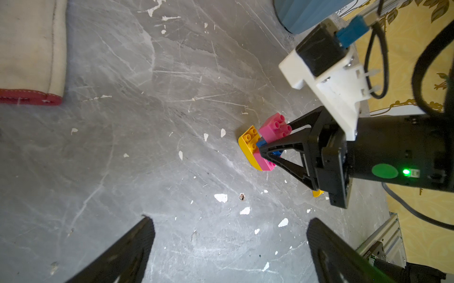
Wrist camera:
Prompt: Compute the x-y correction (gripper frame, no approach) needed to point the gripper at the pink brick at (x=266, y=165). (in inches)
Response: 2 inches right, 2 inches down

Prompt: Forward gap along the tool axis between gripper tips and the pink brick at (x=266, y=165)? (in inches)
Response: About 5 inches

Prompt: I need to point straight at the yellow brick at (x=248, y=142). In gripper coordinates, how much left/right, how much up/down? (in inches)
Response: 1 inch right, then 1 inch down

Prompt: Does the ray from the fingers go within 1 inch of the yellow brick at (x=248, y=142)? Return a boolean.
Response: False

